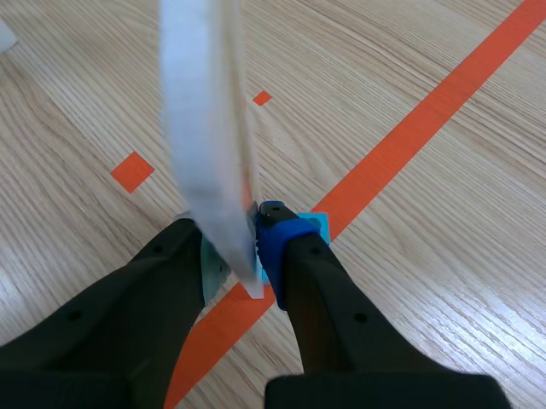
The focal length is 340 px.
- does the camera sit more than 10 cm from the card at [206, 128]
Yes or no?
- No.
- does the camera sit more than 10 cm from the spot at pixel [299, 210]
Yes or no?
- Yes.
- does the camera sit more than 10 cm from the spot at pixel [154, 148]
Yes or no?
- Yes.
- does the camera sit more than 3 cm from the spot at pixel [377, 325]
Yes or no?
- Yes.
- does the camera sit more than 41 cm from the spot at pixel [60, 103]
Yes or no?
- No.
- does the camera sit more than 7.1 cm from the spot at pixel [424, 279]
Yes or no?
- Yes.
